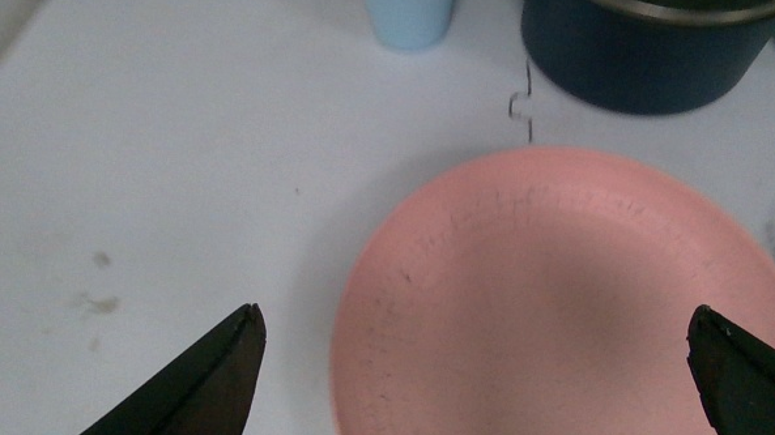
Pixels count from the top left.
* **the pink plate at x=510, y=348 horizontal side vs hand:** right
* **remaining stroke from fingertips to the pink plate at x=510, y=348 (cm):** 11.7
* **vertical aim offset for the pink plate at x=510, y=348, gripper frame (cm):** down: 13.1
